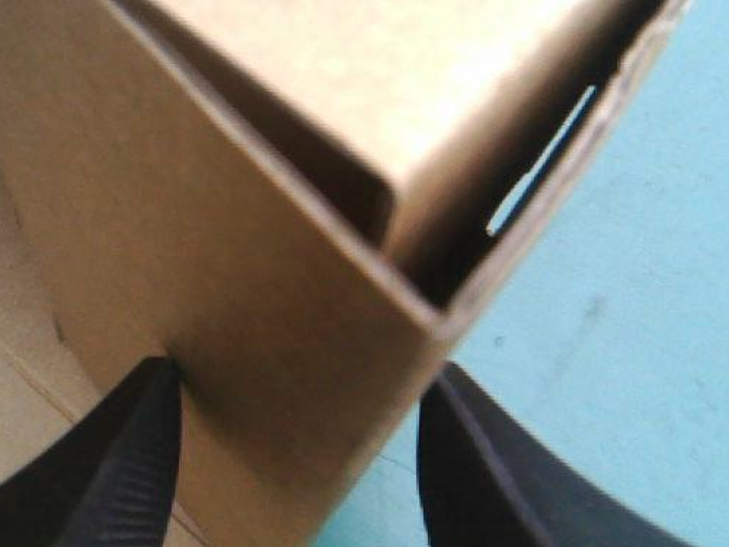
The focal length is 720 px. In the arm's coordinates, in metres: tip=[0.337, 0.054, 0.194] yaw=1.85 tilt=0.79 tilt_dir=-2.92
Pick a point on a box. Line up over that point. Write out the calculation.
Box: at (265, 198)
Going straight down, the gripper lands at: (300, 411)
Offset right in the image ~ -0.009 m
Offset up in the image ~ 0.008 m
Image right, in the arm's axes = (cos(yaw), sin(yaw)) = (cos(1.85), sin(1.85)) = (-0.276, 0.961)
Image up, in the arm's axes = (-sin(yaw), cos(yaw)) = (-0.961, -0.276)
Move = offset right * image right + offset up * image up = -0.009 * (-0.276, 0.961) + 0.008 * (-0.961, -0.276) = (-0.005, -0.011) m
New position = tip + move = (0.337, 0.054) + (-0.005, -0.011) = (0.332, 0.043) m
Length of the move = sqrt((-0.005)**2 + (-0.011)**2) = 0.012 m
Already lined up (within 0.02 m)? 0.012 < 0.02, so yes
